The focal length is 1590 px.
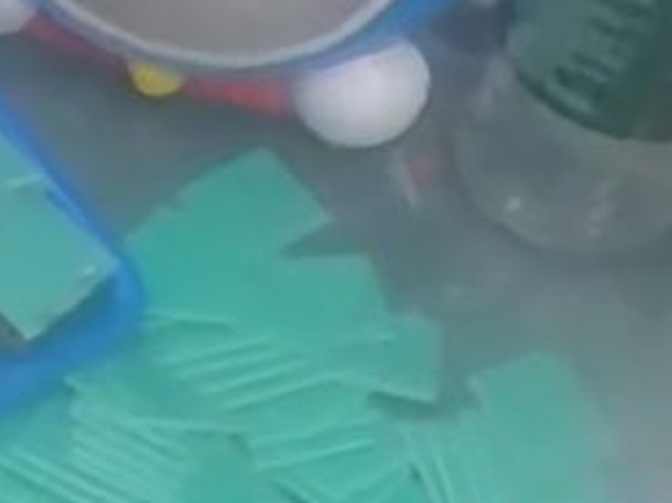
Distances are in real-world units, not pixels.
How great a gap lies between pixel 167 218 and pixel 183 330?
2.24 inches

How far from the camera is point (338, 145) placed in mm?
673

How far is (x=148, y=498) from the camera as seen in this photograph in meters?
0.547

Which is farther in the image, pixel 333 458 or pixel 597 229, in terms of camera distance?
pixel 597 229

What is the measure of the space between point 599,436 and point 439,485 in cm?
6.8

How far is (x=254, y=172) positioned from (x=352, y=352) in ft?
0.312

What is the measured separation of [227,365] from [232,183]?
9.3cm

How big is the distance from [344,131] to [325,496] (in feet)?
0.526

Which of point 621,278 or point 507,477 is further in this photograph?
point 621,278

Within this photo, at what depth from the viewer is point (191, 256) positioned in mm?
622

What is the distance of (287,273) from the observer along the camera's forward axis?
630 millimetres

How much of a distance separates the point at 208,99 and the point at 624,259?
0.600 ft

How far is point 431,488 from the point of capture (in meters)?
0.586

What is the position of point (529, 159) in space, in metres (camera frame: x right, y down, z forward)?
(0.079, -0.038, 0.685)

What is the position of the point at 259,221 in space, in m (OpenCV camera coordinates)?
(-0.031, -0.012, 0.643)

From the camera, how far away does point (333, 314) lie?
62.3cm

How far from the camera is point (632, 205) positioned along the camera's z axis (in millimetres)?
679

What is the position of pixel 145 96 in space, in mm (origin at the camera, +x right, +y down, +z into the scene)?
(-79, -65, 661)

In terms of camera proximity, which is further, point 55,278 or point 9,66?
point 9,66

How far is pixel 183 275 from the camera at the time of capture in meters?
0.613

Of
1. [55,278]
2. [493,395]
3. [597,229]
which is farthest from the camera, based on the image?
[597,229]

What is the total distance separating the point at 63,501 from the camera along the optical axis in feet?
1.773

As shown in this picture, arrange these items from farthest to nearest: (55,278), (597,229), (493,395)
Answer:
1. (597,229)
2. (493,395)
3. (55,278)
